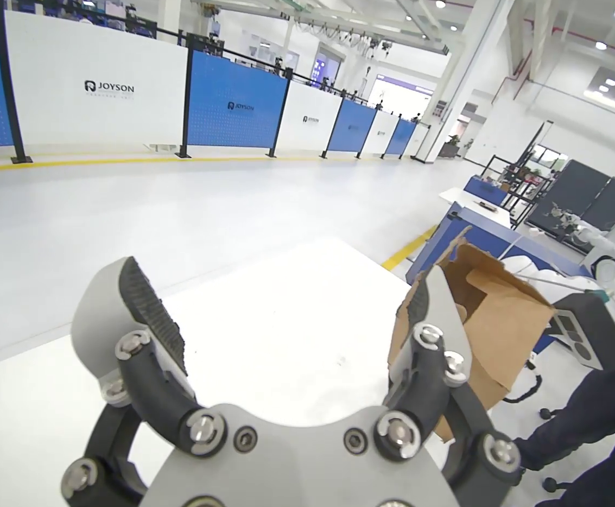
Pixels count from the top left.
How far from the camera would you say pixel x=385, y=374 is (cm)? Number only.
50.3

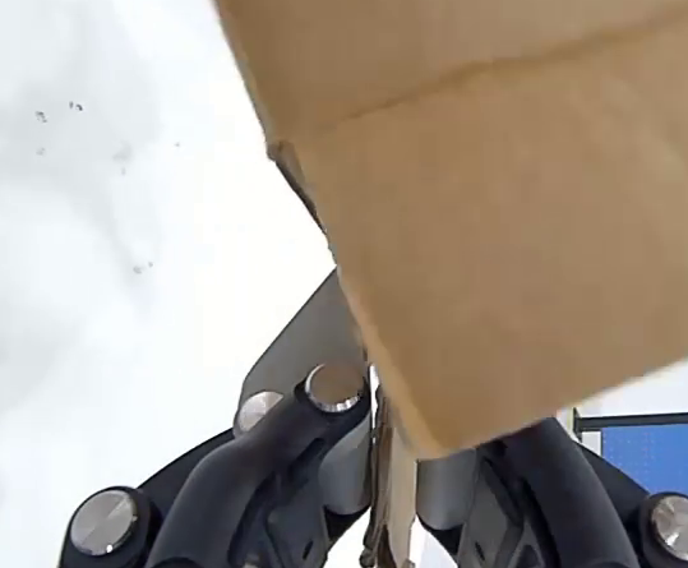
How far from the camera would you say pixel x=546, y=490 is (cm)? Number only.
7.7

